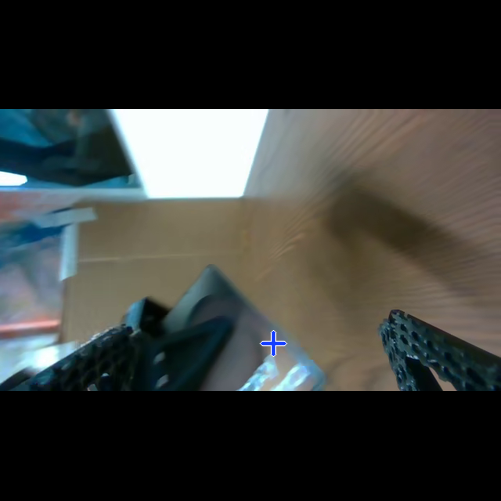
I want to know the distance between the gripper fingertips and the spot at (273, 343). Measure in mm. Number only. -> 81
